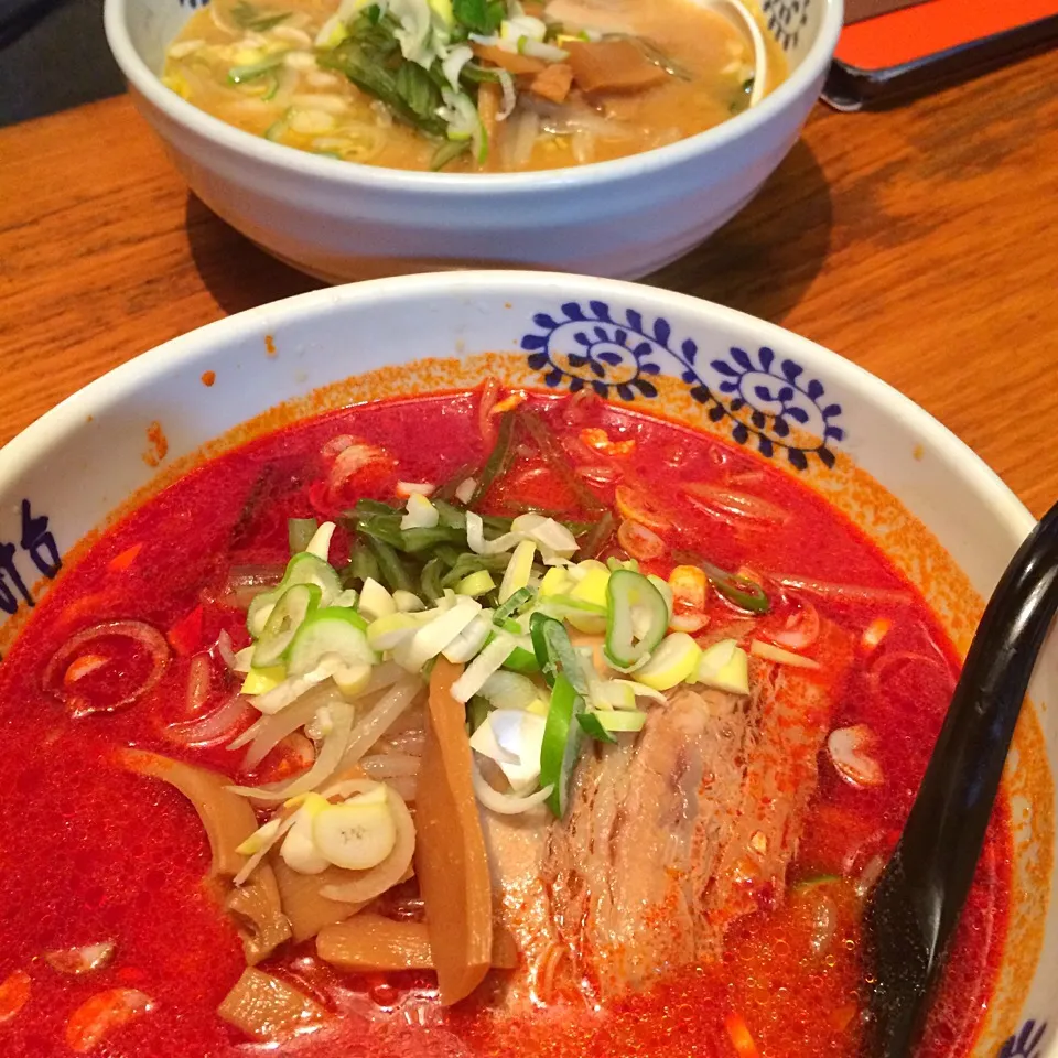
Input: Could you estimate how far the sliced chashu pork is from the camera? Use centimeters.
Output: around 27cm
